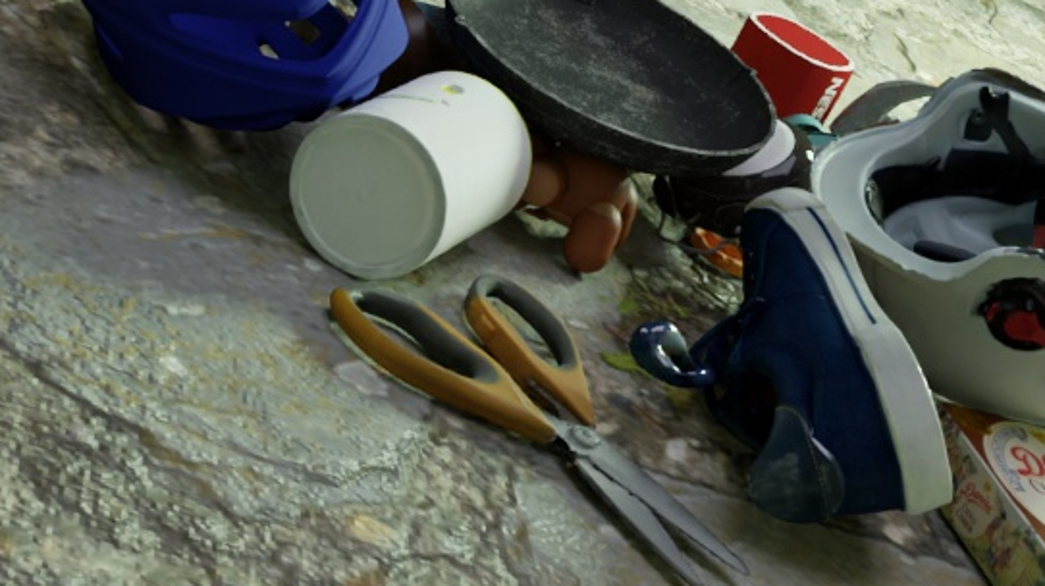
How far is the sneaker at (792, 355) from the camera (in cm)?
90.9
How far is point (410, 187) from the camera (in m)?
0.820
